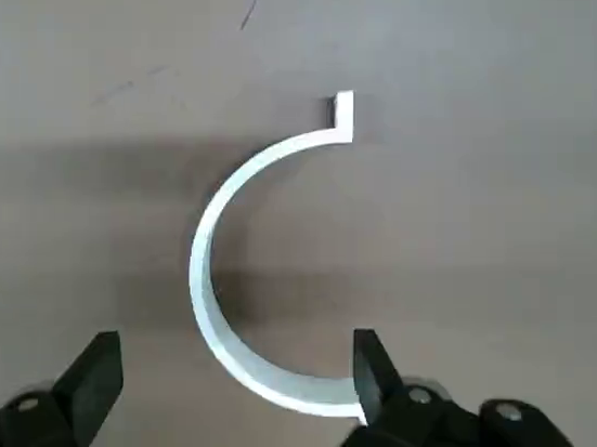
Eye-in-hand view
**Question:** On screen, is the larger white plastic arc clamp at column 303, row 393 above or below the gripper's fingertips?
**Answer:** Below.

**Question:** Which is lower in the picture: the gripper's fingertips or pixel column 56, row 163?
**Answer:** The gripper's fingertips.

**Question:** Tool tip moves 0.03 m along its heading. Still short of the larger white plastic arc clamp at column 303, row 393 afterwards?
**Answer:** Yep.

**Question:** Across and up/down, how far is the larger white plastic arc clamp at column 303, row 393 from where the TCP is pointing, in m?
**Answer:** 0.03 m to the right and 0.07 m down.

